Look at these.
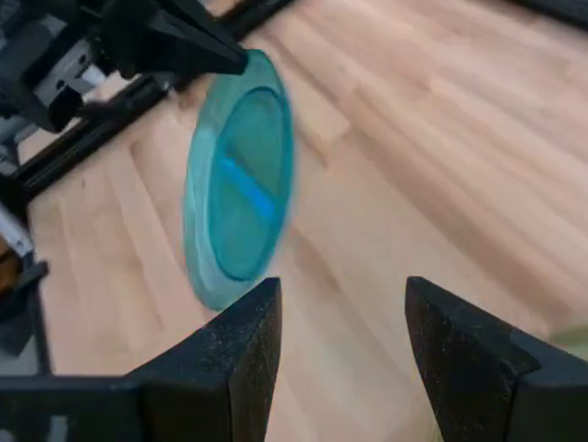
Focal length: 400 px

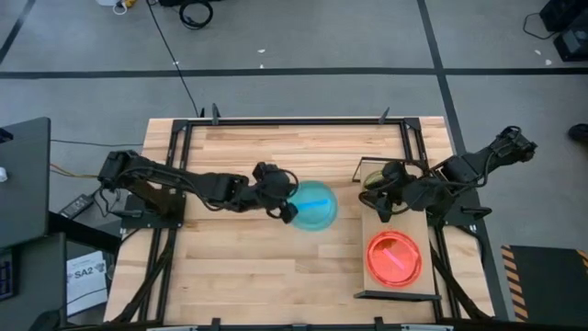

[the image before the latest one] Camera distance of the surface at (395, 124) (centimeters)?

roughly 46.8 centimeters

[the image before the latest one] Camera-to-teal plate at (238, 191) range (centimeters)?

roughly 25.1 centimeters

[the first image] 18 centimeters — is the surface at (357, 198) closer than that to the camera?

nope

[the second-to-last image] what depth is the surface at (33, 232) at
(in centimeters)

roughly 63.2 centimeters

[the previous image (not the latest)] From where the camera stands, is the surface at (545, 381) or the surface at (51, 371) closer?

the surface at (545, 381)

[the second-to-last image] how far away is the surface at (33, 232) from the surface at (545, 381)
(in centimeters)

roughly 72.6 centimeters

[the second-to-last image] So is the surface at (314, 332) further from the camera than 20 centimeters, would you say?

yep

